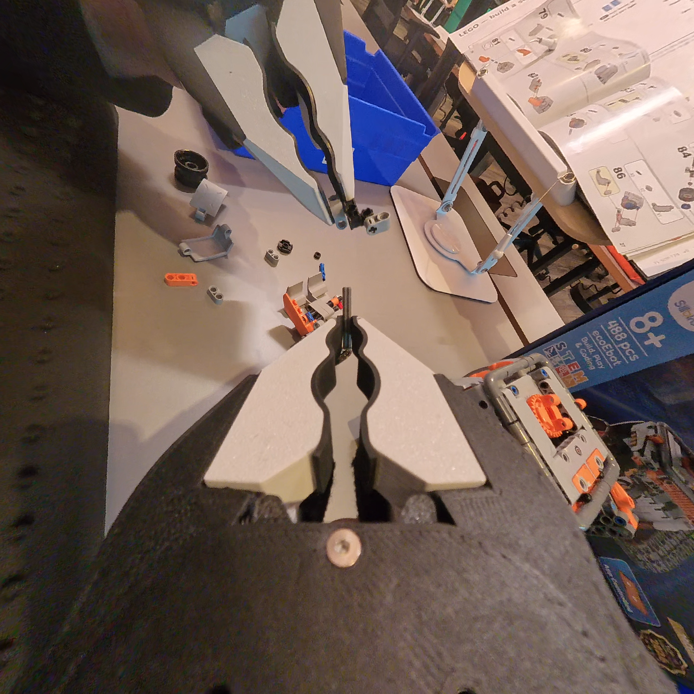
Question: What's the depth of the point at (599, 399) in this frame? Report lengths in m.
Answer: It's roughly 0.290 metres from the lens.

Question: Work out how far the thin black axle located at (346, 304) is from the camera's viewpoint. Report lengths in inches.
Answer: About 5.6 inches.

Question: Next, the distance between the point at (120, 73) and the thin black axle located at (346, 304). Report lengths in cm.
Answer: About 25.4 centimetres, straight-line.

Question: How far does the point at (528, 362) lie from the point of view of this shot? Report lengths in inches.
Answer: Roughly 8.4 inches from the viewpoint.

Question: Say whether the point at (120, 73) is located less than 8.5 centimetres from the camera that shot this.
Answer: no

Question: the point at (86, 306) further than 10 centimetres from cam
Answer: yes

